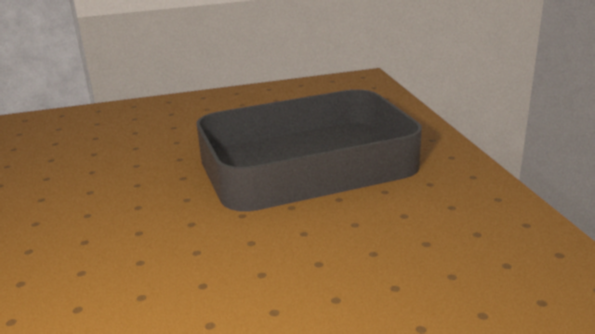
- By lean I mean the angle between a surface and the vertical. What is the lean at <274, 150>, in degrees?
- 90 degrees
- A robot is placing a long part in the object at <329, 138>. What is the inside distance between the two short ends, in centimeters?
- 22.6 centimetres
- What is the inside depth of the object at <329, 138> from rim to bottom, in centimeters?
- 4.6 centimetres
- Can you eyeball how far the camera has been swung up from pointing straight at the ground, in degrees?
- 63 degrees
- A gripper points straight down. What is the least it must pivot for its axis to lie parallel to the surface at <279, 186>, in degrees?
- 0 degrees
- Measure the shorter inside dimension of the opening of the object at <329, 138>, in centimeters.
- 15.7 centimetres
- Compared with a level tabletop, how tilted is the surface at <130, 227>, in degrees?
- 0 degrees
